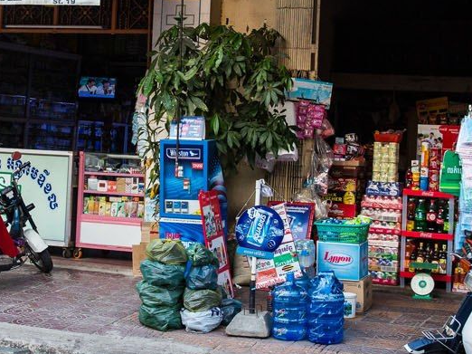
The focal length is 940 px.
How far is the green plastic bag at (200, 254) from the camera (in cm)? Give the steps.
Edges: (186, 263), (219, 264)
Physical size ≈ 30.0 cm
Size in the image = √((219 - 186)² + (264 - 263)²) = 33 px
Distance = focal length · physical size / size in the image = 940 · 30.0 / 33 = 854.5 cm
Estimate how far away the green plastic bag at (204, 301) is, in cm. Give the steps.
Edges: (183, 299), (222, 300)
Physical size ≈ 34.5 cm
Size in the image = √((222 - 183)² + (300 - 299)²) = 39 px
Distance = focal length · physical size / size in the image = 940 · 34.5 / 39 = 831.5 cm
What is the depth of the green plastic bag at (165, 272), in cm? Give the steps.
Edges: (140, 270), (185, 277)
Physical size ≈ 39.6 cm
Size in the image = √((185 - 140)² + (277 - 270)²) = 46 px
Distance = focal length · physical size / size in the image = 940 · 39.6 / 46 = 809.2 cm
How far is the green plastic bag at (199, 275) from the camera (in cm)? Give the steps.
Edges: (185, 276), (218, 276)
Physical size ≈ 29.0 cm
Size in the image = 218 - 185 = 33 px
Distance = focal length · physical size / size in the image = 940 · 29.0 / 33 = 826.1 cm
